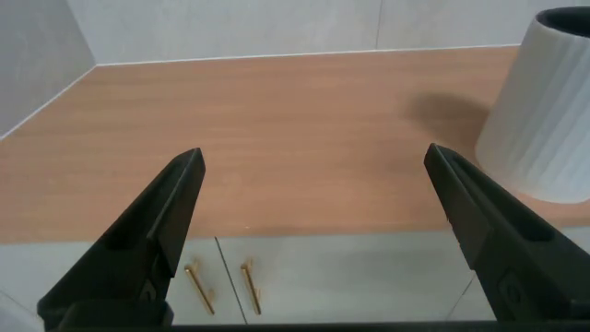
From where this photo was taken, how far away is the point at (96, 65)? Measure in cm.
Roughly 82.5 centimeters.
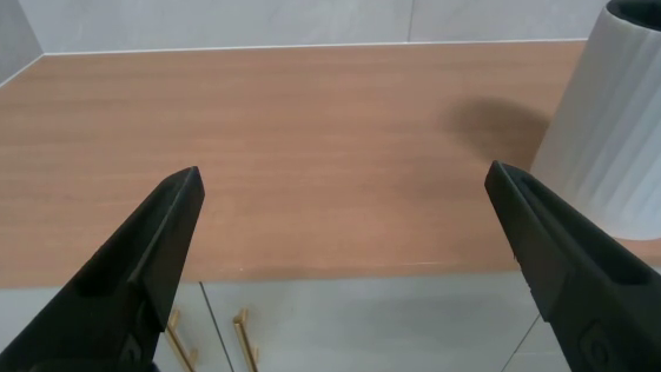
From where this photo was taken, how far away is the holder seen at (633, 118)? Measure in cm.
Roughly 34.1 centimeters.
